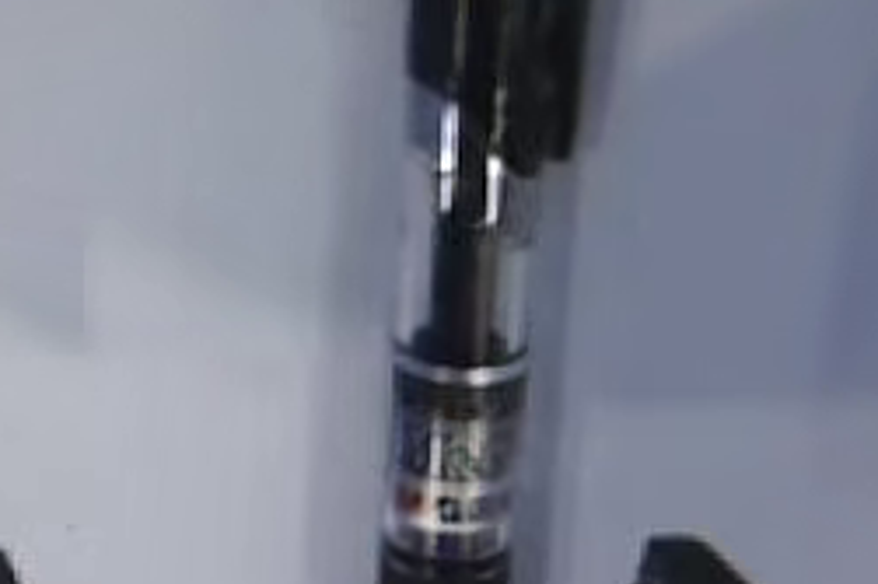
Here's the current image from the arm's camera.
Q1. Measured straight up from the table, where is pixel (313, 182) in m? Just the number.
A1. 0.000

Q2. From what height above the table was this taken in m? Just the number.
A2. 0.141

